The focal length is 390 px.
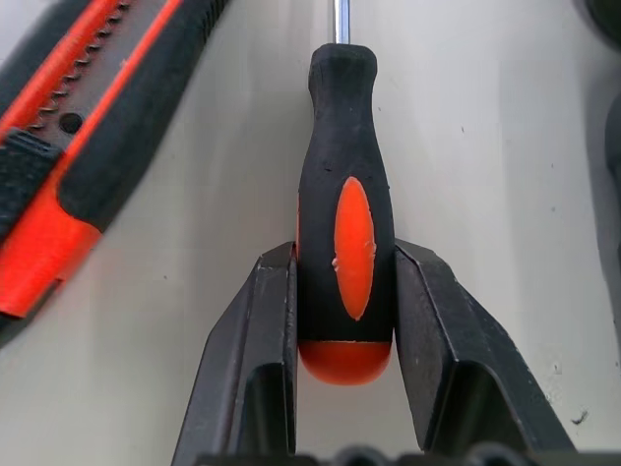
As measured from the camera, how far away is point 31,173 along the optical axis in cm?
7.9

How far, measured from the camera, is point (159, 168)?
0.103 meters

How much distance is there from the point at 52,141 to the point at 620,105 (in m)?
0.171

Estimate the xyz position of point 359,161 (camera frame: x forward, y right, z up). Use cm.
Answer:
(8.6, 1.1, 1.6)

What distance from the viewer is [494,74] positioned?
0.133 m

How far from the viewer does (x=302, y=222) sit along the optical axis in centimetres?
8.6

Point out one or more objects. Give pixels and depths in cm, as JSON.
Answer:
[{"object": "orange-black utility knife", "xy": [84, 124], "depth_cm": 8.5}, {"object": "screwdriver", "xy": [346, 222], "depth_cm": 8.2}]

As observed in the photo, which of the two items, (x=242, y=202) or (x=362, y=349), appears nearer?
(x=362, y=349)

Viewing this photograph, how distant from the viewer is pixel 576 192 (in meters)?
0.129

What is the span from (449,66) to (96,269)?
0.402ft

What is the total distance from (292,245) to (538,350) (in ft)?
0.264

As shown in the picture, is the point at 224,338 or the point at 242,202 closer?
the point at 224,338

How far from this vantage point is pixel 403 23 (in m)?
0.129

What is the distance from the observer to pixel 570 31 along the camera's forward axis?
0.146 metres

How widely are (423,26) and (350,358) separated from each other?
0.113m

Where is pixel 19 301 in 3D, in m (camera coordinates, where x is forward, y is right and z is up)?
(0.078, -0.059, -0.014)

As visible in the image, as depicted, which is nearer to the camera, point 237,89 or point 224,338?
point 224,338

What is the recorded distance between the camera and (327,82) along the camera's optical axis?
0.094 m
